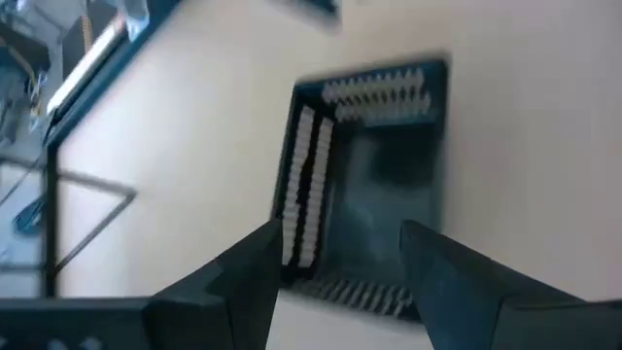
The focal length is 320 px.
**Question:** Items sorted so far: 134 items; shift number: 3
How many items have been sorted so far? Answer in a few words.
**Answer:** 134 items

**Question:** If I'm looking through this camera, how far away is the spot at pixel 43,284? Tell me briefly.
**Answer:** Estimated at 18.1 inches.

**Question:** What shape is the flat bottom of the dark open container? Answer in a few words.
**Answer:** Roughly rectangular

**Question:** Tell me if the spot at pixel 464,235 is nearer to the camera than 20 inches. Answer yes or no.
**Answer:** yes

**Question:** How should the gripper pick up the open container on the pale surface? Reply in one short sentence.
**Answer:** Grip one of its side walls by the rim and lift it slowly, keeping it level.

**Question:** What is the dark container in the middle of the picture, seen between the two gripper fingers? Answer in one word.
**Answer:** Basket

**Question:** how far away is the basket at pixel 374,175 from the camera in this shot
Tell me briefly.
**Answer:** Roughly 10.0 inches from the viewpoint.

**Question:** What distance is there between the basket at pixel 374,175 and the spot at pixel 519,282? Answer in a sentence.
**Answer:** The distance is about 7.5 inches.

